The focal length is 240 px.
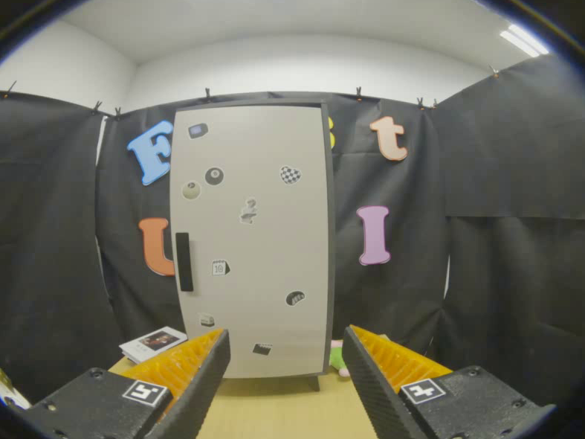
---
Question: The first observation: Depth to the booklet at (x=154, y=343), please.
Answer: 75.9 cm

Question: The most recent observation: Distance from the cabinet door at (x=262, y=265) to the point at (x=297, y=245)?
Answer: 9.7 cm

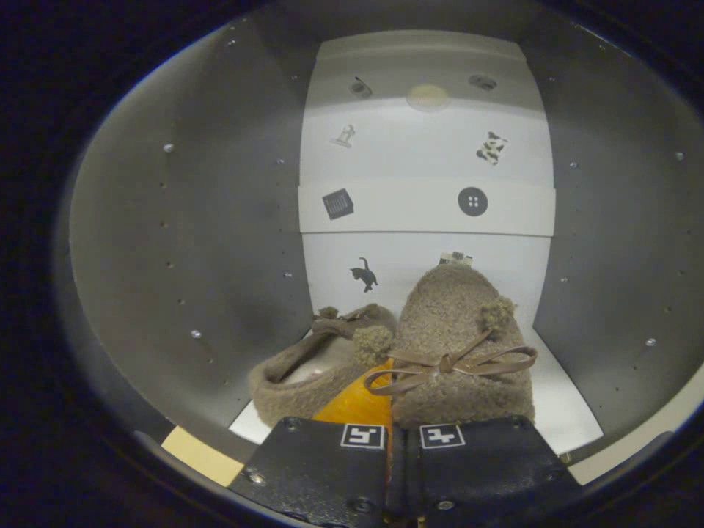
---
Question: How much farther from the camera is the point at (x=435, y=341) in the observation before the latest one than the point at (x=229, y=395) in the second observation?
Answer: 84.3 cm

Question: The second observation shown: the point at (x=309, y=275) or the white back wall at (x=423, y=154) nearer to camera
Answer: the white back wall at (x=423, y=154)

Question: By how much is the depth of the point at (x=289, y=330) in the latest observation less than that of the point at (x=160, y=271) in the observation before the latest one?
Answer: 80.3 cm

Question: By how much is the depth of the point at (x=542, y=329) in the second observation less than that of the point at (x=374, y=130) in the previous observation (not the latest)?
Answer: 93.8 cm

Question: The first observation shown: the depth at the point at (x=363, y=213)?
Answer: 117.6 cm

